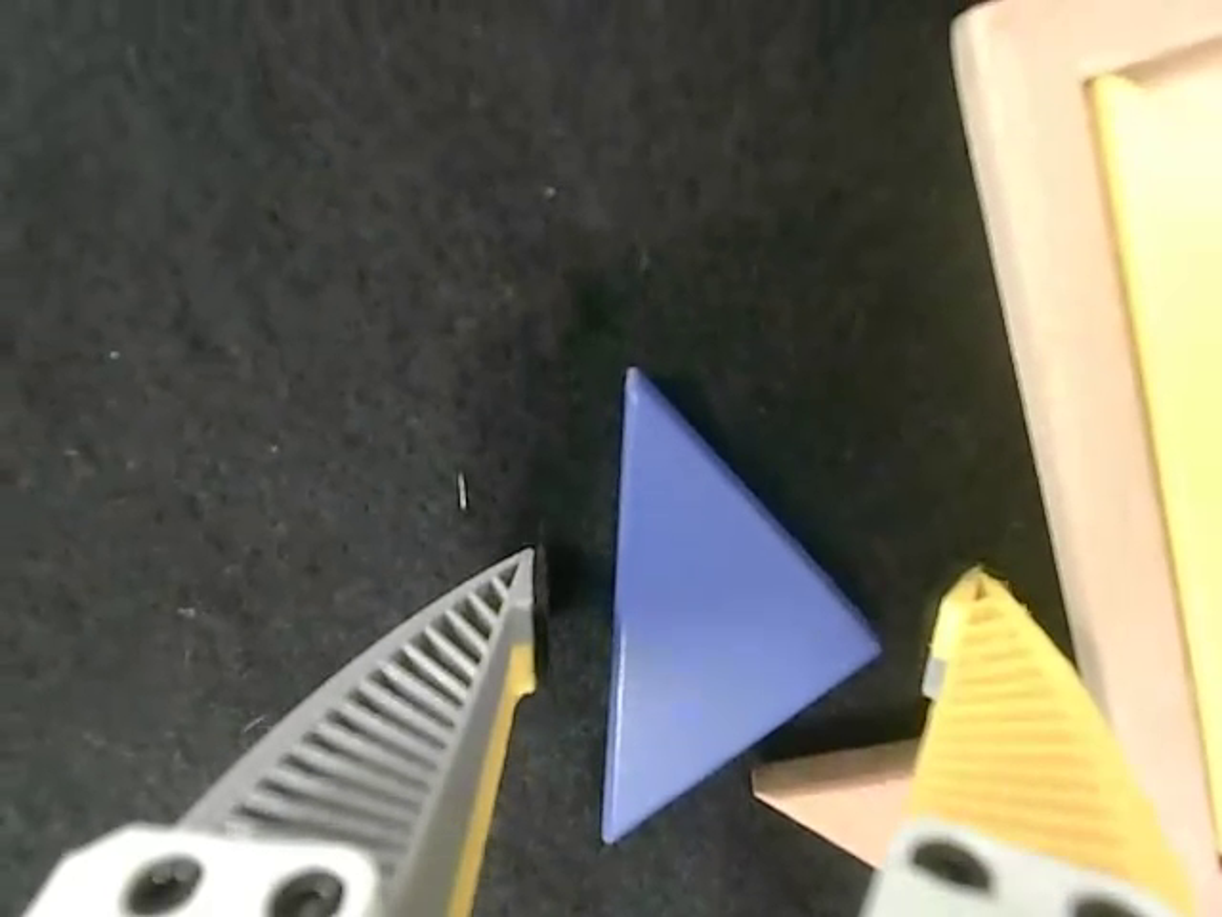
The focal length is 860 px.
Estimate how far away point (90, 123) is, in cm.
12.2
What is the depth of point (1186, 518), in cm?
11.0
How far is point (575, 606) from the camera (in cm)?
12.8
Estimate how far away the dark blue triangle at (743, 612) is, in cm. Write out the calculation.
True size ≈ 3.5 cm
Endpoints: (614, 606), (864, 619)
Size in the image = √((864 − 614)² + (619 − 606)²) = 250 px
Depth = focal length × true size / size in the image = 860 × 3.5 / 250 = 12.0 cm
